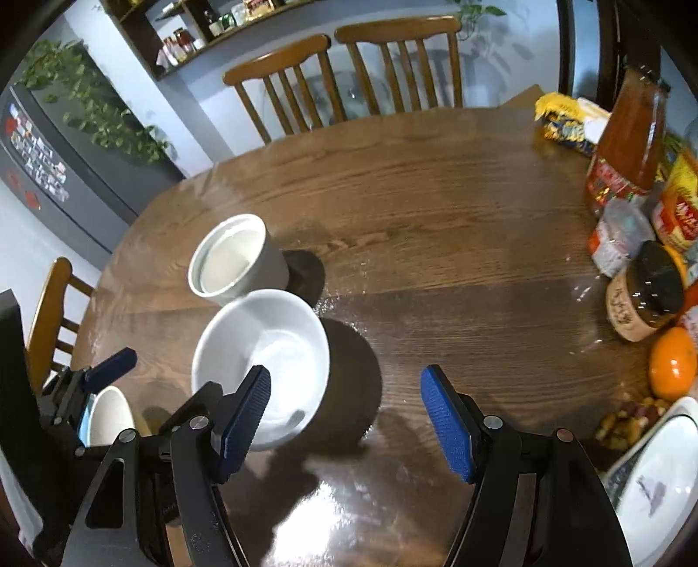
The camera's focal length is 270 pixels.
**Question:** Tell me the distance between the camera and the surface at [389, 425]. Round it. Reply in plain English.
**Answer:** In camera coordinates, the surface at [389, 425] has a depth of 0.17 m.

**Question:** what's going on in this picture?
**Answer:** black gripper jaws with blue pads are reaching over a brown wooden table that has white bowls and cups on it, with jars and food packets along the right side.

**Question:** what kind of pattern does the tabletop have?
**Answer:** wood grain

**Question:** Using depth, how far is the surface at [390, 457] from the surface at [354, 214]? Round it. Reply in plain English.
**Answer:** From the surface at [390, 457] to the surface at [354, 214] it is 0.23 m.

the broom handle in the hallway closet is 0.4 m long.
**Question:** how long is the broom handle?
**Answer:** the broom handle is 0.4 m long.

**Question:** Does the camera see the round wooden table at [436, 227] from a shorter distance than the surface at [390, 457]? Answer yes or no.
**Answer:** No

